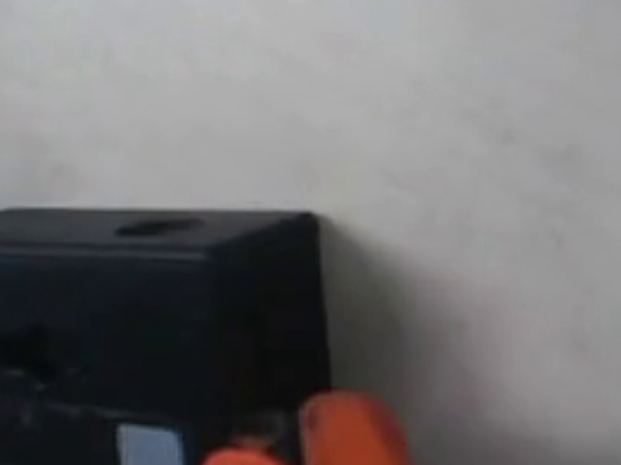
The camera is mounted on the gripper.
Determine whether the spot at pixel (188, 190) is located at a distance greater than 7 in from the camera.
No.
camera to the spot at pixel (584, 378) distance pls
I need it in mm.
Approx. 117 mm.
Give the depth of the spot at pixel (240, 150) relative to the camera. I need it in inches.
Approx. 5.2 in.
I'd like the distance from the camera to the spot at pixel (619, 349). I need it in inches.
Approx. 4.5 in.
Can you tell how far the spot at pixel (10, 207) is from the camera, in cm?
Approx. 15.6 cm.
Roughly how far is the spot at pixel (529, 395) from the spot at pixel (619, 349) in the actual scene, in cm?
Approx. 1.1 cm.
